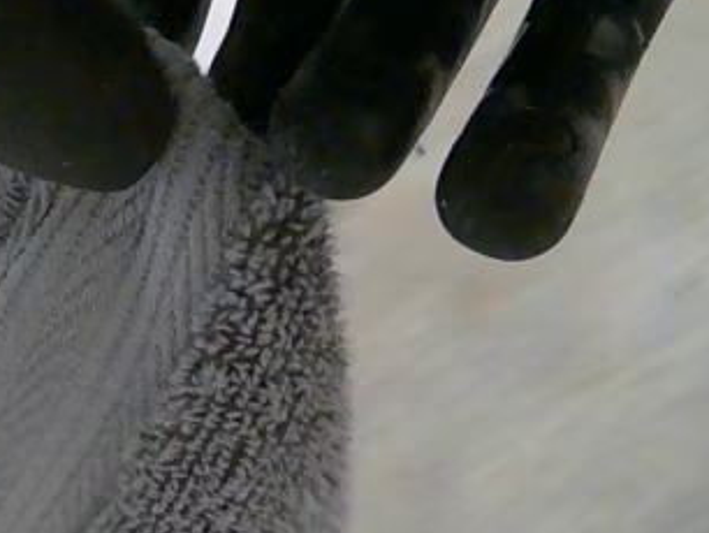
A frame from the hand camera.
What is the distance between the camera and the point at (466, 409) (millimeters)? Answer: around 692mm
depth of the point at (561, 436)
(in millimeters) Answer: around 643mm
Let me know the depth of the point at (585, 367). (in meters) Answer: around 0.66m
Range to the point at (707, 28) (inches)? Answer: around 29in
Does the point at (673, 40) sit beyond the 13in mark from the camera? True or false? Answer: true
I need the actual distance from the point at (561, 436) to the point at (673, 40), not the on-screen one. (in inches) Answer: around 13in
